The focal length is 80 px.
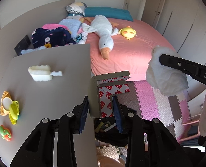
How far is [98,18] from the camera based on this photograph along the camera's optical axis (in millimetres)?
867

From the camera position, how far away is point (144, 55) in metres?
0.814

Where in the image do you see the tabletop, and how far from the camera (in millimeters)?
(48, 96), 197 millimeters

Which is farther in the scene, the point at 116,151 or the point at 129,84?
the point at 129,84

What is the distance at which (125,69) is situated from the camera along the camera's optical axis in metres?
0.902

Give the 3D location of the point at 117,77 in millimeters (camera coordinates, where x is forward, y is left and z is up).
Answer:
(116, -20, 8)

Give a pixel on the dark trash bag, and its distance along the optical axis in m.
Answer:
(109, 135), 0.746 m

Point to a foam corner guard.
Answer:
(101, 91)

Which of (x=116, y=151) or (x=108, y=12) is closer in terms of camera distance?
(x=116, y=151)

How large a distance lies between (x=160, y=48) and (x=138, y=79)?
42.32 inches

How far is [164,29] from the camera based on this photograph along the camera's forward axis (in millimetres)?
1594

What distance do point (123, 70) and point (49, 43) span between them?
77.2 centimetres

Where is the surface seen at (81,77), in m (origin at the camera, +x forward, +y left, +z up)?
(0.240, 0.062, 0.017)

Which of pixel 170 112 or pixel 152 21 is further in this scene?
pixel 152 21

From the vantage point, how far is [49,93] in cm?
20.3

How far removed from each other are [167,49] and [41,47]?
53.7 centimetres

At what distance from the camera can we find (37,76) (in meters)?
0.200

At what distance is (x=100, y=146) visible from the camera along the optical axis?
0.693 meters

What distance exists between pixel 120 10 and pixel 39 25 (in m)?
1.725

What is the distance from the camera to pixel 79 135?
0.160 meters
